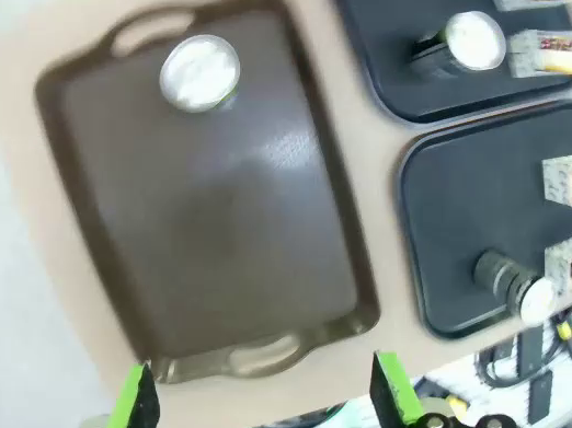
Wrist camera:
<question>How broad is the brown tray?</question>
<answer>28.4 centimeters</answer>
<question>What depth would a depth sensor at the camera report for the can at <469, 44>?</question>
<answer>26.1 centimeters</answer>
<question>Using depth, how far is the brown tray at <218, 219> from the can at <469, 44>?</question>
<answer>29.7 centimeters</answer>
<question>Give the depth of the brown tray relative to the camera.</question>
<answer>41.8 centimeters</answer>
